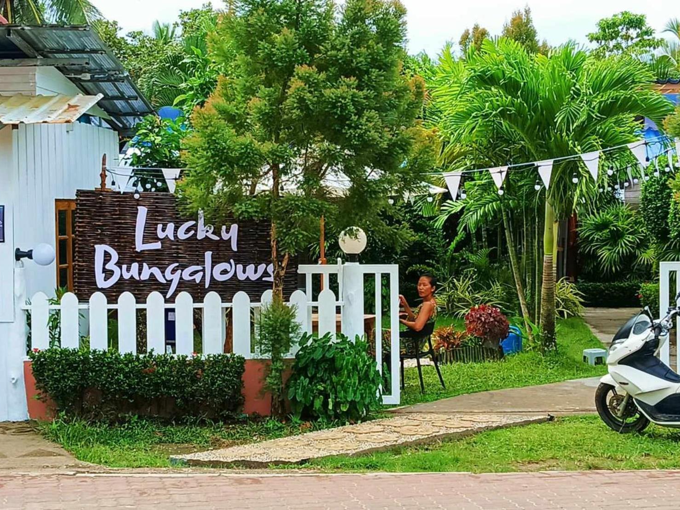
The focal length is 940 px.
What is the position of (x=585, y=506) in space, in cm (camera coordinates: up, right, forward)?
(-157, 153, 593)

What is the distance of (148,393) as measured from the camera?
811 cm

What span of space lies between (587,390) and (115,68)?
6211mm

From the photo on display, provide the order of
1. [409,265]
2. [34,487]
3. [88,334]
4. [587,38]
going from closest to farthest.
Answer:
[34,487], [88,334], [409,265], [587,38]

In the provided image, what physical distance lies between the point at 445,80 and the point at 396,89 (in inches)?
188

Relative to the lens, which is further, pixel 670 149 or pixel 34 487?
pixel 670 149

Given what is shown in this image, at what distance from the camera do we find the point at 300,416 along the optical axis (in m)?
8.25

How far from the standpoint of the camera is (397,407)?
9.15m

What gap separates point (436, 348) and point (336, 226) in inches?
184

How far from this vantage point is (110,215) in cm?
869

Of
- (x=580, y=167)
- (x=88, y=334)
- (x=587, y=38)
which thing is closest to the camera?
(x=88, y=334)

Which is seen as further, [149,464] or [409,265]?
[409,265]

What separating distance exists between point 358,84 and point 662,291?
3765 millimetres

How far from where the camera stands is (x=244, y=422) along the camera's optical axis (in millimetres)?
8321

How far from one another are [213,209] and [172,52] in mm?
17080

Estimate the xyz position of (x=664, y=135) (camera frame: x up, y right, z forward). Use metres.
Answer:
(1.44, 3.90, 11.44)

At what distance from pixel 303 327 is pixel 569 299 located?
31.0 feet

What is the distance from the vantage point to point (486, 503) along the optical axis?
598 centimetres

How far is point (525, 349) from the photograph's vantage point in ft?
42.6

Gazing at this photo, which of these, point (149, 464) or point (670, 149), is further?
point (670, 149)

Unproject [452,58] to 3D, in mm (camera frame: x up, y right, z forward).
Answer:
(2785, 1596, 13385)

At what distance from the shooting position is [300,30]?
26.2 feet

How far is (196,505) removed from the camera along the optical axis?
5933 mm
